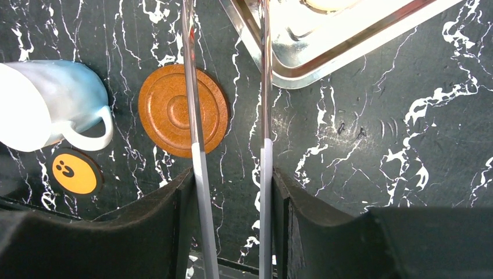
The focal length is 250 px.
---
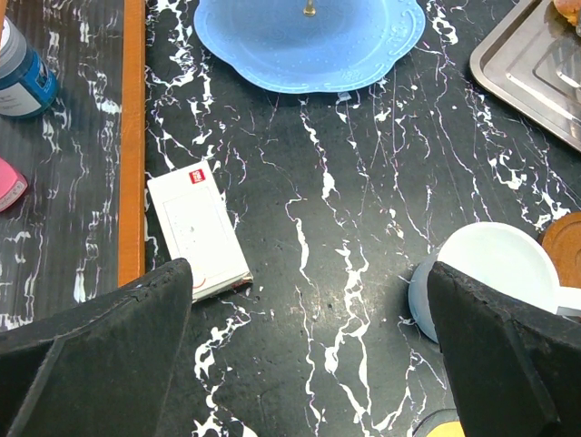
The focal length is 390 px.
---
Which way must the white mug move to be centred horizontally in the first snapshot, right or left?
Right
